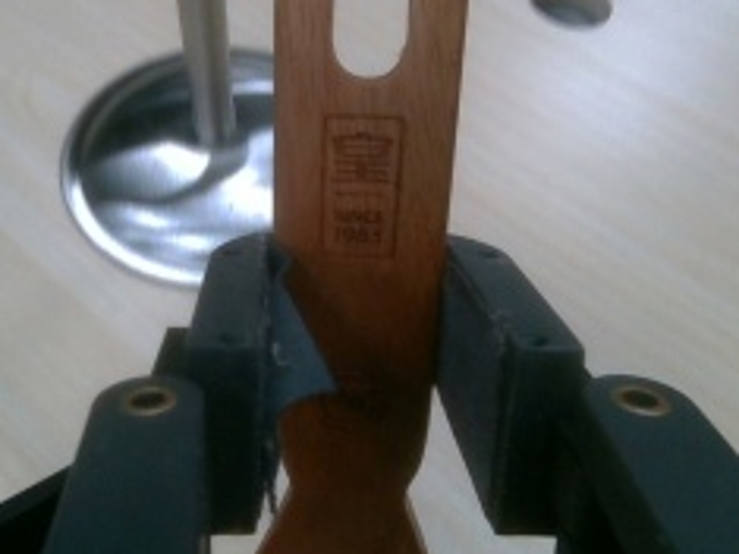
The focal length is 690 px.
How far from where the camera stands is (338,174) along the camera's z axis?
9.1cm

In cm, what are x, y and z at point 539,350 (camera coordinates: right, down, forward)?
(1.8, 0.8, 7.5)

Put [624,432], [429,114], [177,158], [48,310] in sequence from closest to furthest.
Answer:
1. [624,432]
2. [429,114]
3. [48,310]
4. [177,158]

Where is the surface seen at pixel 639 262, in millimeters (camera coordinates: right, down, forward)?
(121, -7, 326)

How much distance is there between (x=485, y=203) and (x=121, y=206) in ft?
0.553

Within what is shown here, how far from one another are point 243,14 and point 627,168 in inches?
8.62

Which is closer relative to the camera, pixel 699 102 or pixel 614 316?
pixel 614 316

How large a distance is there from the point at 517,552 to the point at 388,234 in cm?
19.6

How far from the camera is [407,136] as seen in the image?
90 millimetres

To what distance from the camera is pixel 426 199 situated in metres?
0.093

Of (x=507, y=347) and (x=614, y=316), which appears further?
(x=614, y=316)

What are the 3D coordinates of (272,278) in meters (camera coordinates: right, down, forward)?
(-0.013, 0.000, 0.092)

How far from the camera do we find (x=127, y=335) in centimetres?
27.0

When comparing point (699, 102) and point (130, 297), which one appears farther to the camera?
point (699, 102)

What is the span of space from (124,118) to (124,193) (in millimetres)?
44

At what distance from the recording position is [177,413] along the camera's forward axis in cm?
6.6

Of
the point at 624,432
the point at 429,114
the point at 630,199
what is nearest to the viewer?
the point at 624,432

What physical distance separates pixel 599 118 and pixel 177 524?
0.357 m

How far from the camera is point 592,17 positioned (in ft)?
1.358

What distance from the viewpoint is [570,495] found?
0.076 meters

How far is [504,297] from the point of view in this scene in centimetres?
8.6

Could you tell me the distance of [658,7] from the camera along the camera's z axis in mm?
421
